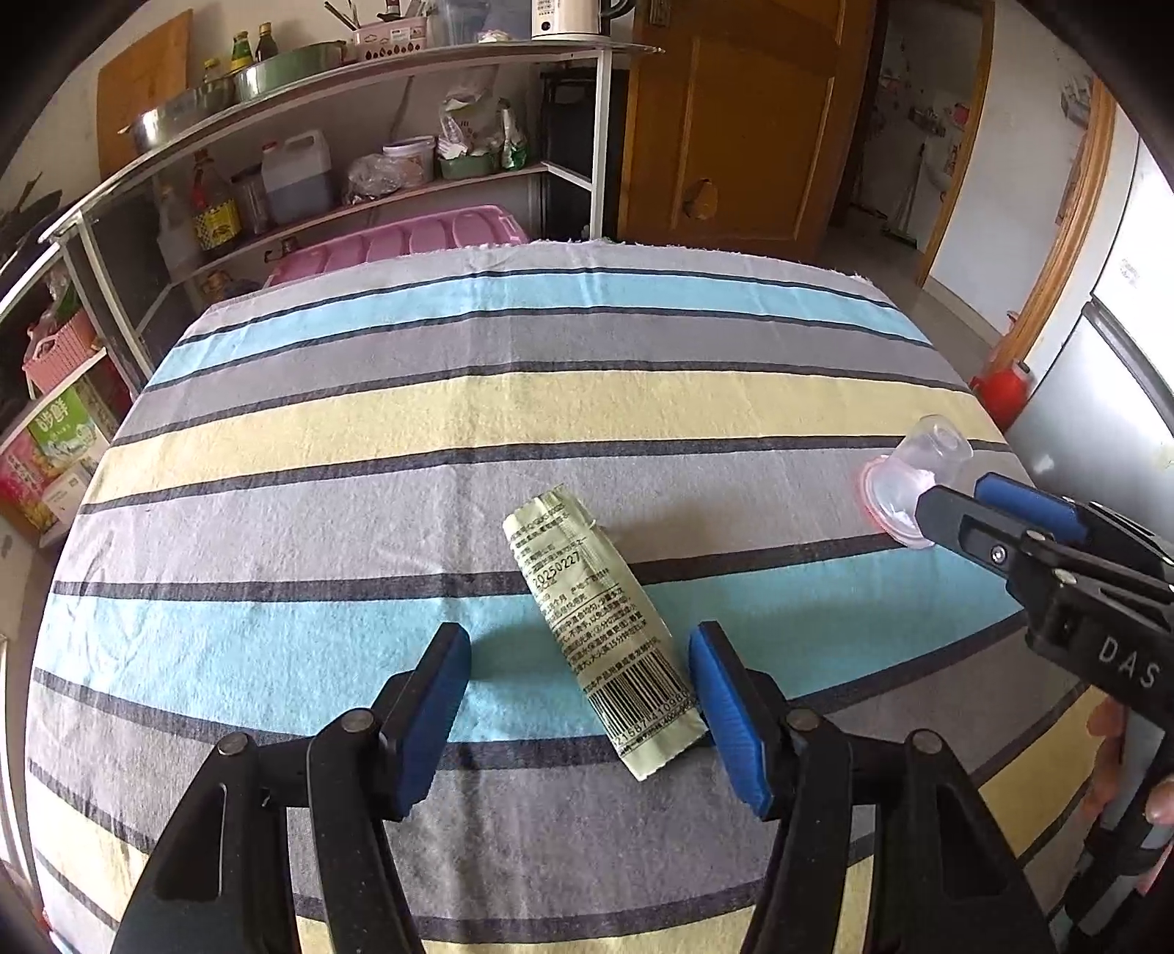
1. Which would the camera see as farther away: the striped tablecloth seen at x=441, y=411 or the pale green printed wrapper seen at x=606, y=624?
The striped tablecloth
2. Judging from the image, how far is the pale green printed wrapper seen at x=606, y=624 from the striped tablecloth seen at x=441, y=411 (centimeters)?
11.3 cm
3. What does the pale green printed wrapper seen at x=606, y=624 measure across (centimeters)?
2.7 cm
